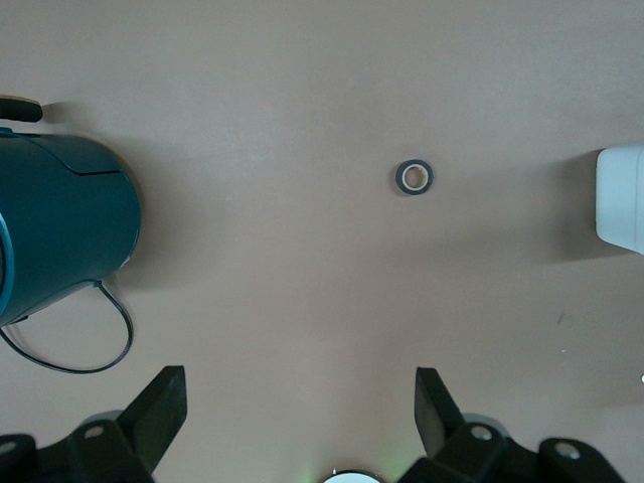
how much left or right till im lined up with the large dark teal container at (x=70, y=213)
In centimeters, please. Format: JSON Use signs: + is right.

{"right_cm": -29.2}

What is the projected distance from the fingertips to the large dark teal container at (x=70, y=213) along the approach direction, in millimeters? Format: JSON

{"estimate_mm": 302}

